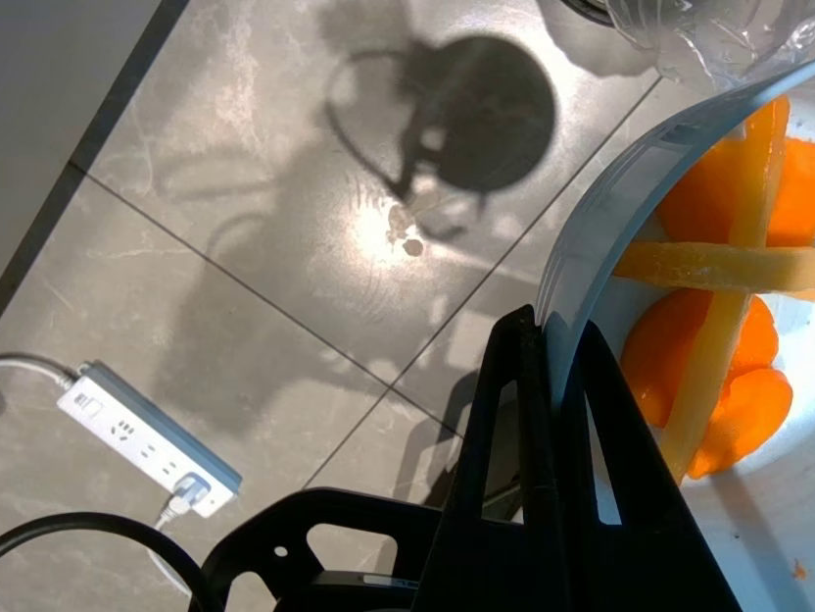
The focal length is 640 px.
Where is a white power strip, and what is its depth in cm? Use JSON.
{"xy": [103, 403], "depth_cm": 67.9}
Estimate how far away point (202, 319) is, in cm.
67.5
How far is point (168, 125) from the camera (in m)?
0.597
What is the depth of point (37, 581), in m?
0.816
